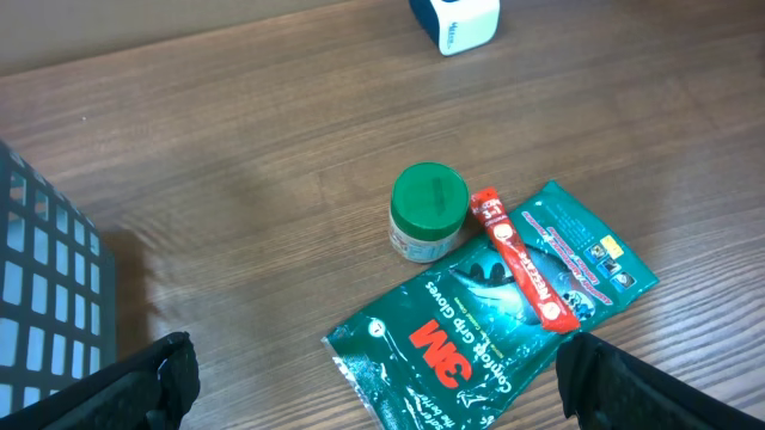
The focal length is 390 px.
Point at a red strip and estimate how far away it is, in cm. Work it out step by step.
Pixel: (558, 320)
Edges: (477, 193), (565, 332)
Apparent size = √((565 − 477)² + (332 − 193)²) = 165 px
True size ≈ 15.2 cm
Depth = focal length × true size / apparent size = 390 × 15.2 / 165 = 35.9 cm
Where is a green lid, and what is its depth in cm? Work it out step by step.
Pixel: (428, 201)
Edges: (429, 163), (429, 240)
Apparent size = 240 − 163 = 77 px
True size ≈ 6.8 cm
Depth = focal length × true size / apparent size = 390 × 6.8 / 77 = 34.4 cm
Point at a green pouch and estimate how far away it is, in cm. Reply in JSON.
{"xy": [445, 348], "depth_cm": 33.5}
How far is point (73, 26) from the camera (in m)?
0.49
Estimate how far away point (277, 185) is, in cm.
42.8
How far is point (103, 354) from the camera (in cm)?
31.2
